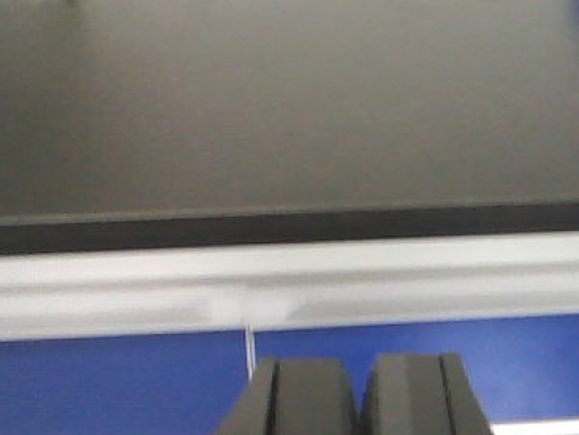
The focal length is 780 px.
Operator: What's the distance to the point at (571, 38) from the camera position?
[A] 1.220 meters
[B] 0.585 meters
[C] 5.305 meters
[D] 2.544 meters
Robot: B
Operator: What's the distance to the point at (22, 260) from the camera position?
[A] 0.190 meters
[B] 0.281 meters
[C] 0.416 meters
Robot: C
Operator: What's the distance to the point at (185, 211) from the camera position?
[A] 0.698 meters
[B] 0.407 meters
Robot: B
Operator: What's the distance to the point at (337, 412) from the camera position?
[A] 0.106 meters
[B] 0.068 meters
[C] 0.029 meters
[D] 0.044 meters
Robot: A
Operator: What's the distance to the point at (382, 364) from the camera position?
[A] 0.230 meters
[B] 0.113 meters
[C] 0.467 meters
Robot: B
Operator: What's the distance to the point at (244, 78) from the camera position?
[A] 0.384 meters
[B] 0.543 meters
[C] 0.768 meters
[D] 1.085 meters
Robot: B
